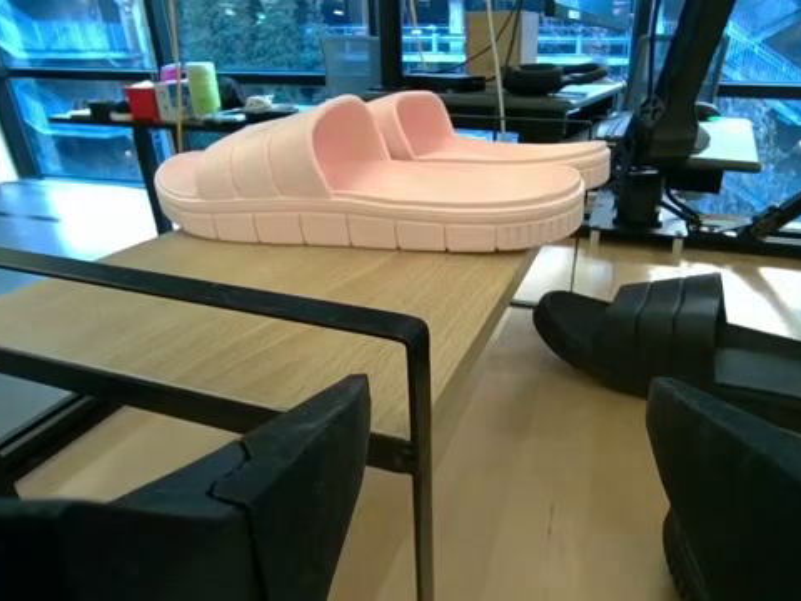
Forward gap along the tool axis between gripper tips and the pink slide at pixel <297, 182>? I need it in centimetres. For the fingertips to be even with the pink slide at pixel <297, 182>, the arm must advance 17.9 centimetres.
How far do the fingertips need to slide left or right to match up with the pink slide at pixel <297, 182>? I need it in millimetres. The sideways correction needed to align the end effector with the pink slide at pixel <297, 182> is 94 millimetres to the left.
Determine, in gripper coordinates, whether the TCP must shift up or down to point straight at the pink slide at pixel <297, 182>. In the end effector's frame, pointing straight at the pink slide at pixel <297, 182> requires the gripper to move up.
